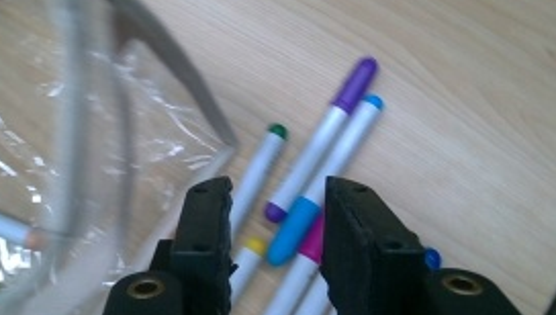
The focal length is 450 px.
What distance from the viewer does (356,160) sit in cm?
31.5

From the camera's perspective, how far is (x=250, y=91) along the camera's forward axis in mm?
328

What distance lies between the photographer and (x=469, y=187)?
31.1cm

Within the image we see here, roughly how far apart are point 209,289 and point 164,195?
0.235 metres

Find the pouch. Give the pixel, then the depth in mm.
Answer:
[13,91], 322 mm

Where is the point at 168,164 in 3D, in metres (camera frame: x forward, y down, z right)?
(0.309, 0.005, -0.078)

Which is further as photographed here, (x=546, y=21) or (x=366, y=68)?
(x=546, y=21)

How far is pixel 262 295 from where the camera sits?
0.935 feet

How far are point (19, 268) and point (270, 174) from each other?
7.19 inches

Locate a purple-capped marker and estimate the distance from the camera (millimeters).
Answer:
(328, 131), 305 millimeters

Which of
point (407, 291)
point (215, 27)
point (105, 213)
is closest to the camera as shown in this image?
point (407, 291)

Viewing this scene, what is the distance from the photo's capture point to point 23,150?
308 mm

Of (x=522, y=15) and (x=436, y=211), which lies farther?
(x=522, y=15)

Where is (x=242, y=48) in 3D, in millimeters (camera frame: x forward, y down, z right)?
(339, -82, -28)

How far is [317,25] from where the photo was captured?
0.346 meters

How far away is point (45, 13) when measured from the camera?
1.124 feet

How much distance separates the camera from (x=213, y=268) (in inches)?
3.02

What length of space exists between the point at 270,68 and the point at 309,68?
29mm

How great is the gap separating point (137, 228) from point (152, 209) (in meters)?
0.016
